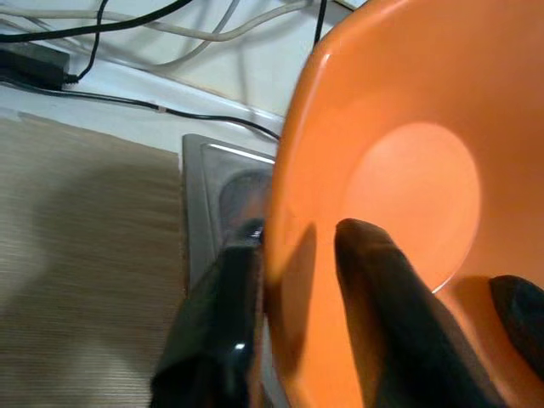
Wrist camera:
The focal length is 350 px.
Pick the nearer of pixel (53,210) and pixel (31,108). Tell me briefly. I'd say pixel (53,210).
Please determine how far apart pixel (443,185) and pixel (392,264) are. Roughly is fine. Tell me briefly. 103 millimetres or so.
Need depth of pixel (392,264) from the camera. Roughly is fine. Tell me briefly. I'd estimate 71 millimetres.
